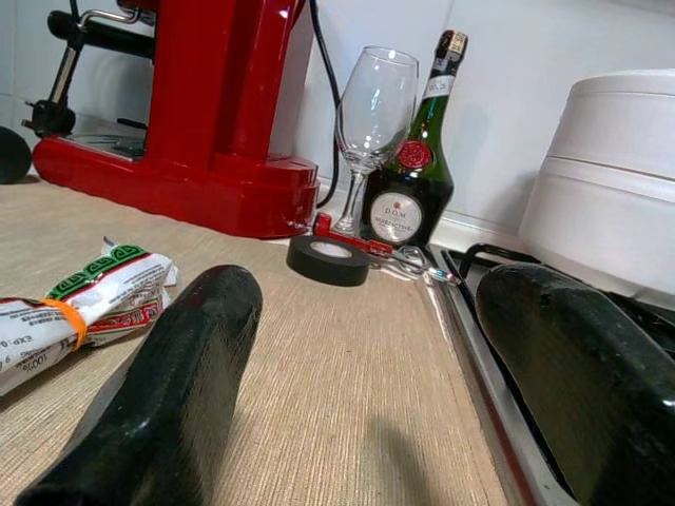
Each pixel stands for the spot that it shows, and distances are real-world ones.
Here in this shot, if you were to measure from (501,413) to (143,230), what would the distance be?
0.293 m

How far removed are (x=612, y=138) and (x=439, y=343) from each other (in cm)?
22.9

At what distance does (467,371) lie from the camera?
0.248 metres

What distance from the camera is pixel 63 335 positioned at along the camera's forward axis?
0.510 feet

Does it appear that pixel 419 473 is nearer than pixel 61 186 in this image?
Yes

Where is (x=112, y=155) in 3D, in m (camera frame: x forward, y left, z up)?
(0.413, 0.216, 0.090)

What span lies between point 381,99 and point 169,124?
0.685 feet

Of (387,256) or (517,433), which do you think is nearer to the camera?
(517,433)

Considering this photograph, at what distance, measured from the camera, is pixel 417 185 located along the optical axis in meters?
0.462

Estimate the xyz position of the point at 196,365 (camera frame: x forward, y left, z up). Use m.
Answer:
(0.063, 0.021, -0.017)

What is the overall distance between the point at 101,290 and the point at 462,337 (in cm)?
22.0

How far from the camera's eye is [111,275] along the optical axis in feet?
0.603

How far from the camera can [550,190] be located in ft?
1.307

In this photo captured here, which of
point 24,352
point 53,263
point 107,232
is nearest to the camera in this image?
point 24,352

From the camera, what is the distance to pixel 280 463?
14.7 cm

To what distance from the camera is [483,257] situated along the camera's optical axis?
0.524 metres

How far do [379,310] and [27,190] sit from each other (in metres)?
0.320

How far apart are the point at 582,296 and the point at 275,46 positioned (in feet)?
1.272

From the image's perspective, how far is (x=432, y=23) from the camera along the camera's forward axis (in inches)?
21.13

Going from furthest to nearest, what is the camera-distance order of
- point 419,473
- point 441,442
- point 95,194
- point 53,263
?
point 95,194 → point 53,263 → point 441,442 → point 419,473

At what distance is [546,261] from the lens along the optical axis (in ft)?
1.297

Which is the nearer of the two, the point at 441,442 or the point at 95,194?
the point at 441,442

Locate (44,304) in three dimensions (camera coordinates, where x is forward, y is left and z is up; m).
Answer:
(0.160, 0.109, -0.021)
